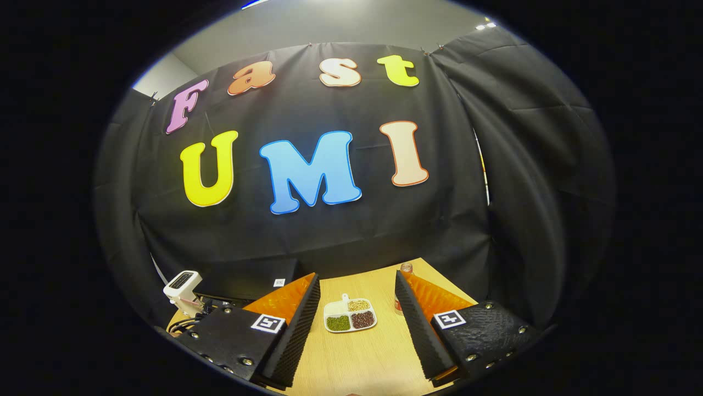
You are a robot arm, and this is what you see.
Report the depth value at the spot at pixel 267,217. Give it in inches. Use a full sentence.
In this image, the depth of the spot at pixel 267,217 is roughly 23.4 in.
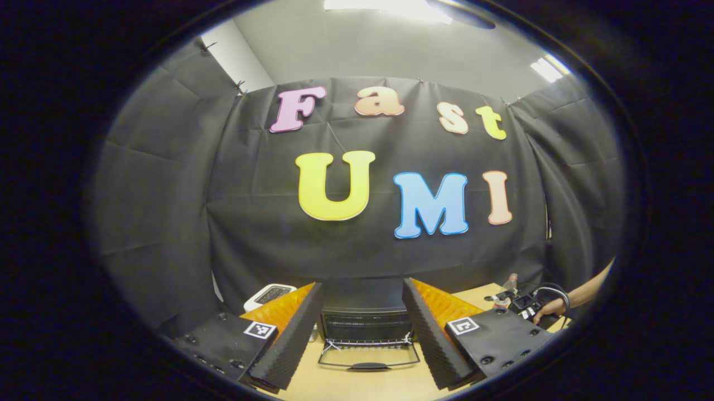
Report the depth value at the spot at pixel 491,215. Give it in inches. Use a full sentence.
In this image, the depth of the spot at pixel 491,215 is roughly 27.9 in.
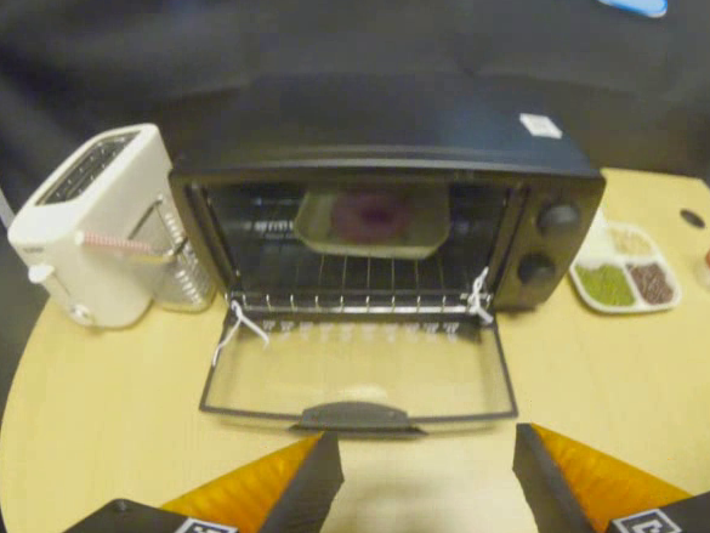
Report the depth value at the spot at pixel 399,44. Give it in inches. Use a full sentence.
In this image, the depth of the spot at pixel 399,44 is roughly 18.1 in.
